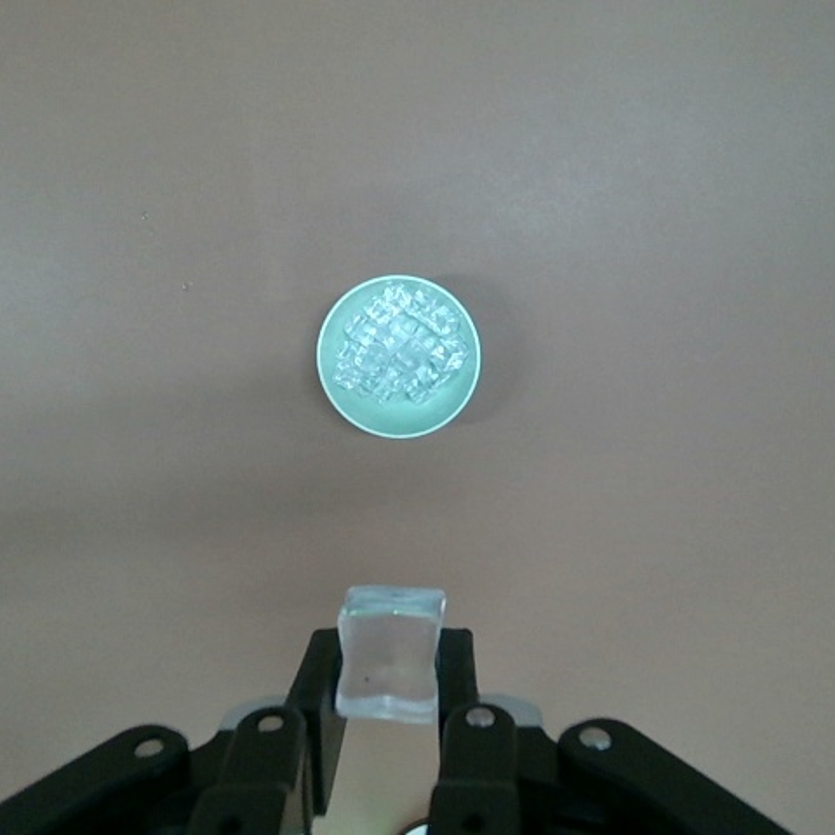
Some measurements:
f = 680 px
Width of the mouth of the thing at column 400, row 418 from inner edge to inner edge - 0.122 m
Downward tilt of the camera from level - 77 degrees
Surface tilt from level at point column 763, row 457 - 0 degrees
